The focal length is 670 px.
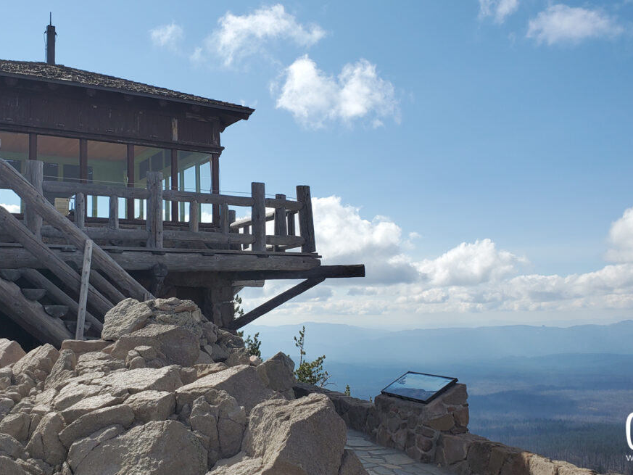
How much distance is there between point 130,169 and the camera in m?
15.0

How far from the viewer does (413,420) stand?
25.4 ft

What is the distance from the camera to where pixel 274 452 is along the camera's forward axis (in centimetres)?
459

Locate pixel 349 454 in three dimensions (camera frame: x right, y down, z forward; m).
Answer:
(0.25, 1.64, 5.04)

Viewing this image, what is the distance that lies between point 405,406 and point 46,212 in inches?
225

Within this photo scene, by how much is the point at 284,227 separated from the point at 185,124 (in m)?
4.24

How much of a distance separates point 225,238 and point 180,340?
5572 millimetres

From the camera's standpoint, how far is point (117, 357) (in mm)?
6560

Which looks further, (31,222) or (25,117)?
(25,117)

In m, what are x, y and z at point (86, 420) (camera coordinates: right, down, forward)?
(-1.75, 1.40, 5.12)

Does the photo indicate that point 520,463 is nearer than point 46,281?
Yes

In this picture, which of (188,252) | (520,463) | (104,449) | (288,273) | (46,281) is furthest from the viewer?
(288,273)

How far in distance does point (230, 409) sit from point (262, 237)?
7.53 m

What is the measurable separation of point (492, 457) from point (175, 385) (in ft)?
10.7

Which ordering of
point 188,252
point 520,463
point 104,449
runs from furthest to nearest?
point 188,252 → point 520,463 → point 104,449

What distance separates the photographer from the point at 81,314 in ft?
30.2

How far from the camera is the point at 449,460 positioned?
23.6ft

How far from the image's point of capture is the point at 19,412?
5.35 m

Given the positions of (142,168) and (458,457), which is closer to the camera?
(458,457)

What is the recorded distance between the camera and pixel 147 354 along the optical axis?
6.43 metres

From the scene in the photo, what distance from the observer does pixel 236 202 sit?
1243cm

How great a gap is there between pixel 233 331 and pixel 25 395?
27.6 feet

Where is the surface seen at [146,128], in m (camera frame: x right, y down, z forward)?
(-3.85, -2.46, 15.16)
